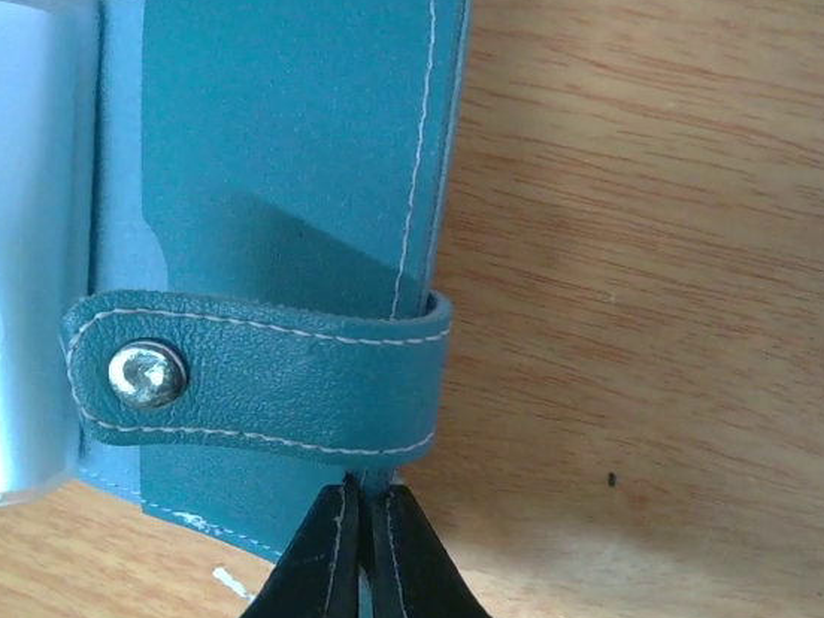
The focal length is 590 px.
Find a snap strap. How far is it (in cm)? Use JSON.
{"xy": [164, 366], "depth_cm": 7.5}
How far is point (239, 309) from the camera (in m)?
0.07
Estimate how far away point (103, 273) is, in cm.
10.7
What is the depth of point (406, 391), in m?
0.07
